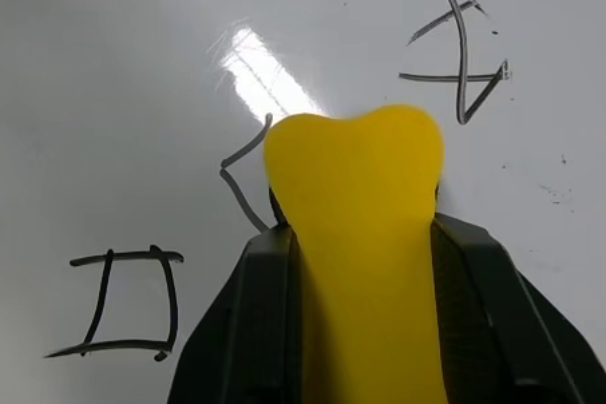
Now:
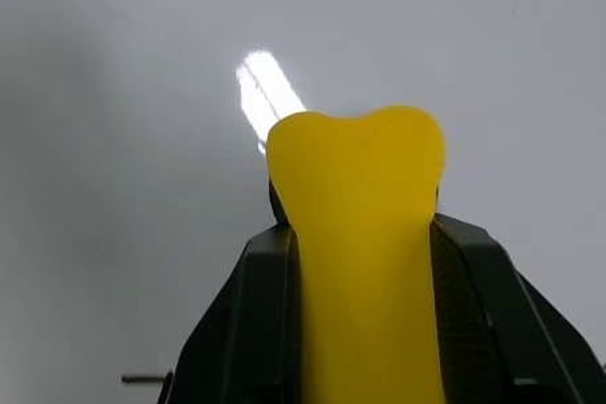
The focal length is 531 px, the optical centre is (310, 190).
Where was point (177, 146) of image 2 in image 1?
[89, 60]
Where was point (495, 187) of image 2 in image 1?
[390, 45]
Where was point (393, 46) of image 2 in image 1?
out of view
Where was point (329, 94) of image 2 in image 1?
out of view
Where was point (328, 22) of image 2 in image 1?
out of view
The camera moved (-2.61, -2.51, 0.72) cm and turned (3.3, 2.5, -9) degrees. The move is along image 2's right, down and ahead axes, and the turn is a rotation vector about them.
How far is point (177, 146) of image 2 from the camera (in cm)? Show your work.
In image 1: (89, 60)
Lens distortion: small
Without the rotation = (89, 60) rotated by (-3.3, -2.5, 9) degrees = (86, 55)
Disparity in x = 86 − 177 = -91 px
Pixels from centre = 86 − 310 = -224 px
Depth = (focal length × move right − pixels from centre × move ahead) ÷ disparity = (531 × (-2.61) − (-224) × 0.72) ÷ (-91) = (-1385.91 − (-161.28)) ÷ (-91) = -1224.63 ÷ (-91) = 13.5 cm
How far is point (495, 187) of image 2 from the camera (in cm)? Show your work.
In image 1: (390, 45)
Lens distortion: small
Without the rotation = (390, 45) rotated by (-3.3, -2.5, 9) degrees = (384, 90)
Disparity in x = 384 − 495 = -111 px
Pixels from centre = 384 − 310 = 74 px
Depth = (focal length × move right − pixels from centre × move ahead) ÷ disparity = (531 × (-2.61) − 74 × 0.72) ÷ (-111) = (-1385.91 − 53.28) ÷ (-111) = -1439.19 ÷ (-111) = 13.0 cm
